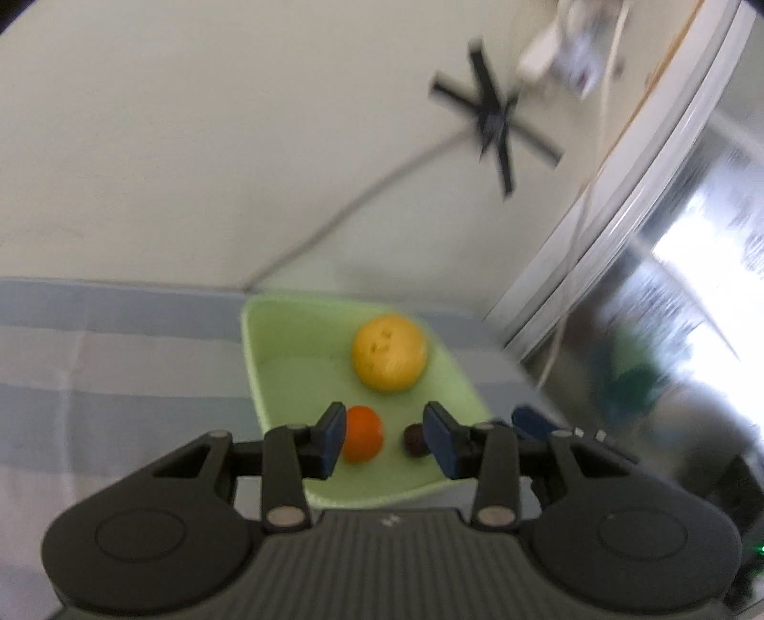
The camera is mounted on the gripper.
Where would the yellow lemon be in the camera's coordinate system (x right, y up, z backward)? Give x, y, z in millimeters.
(-1, -14, -275)

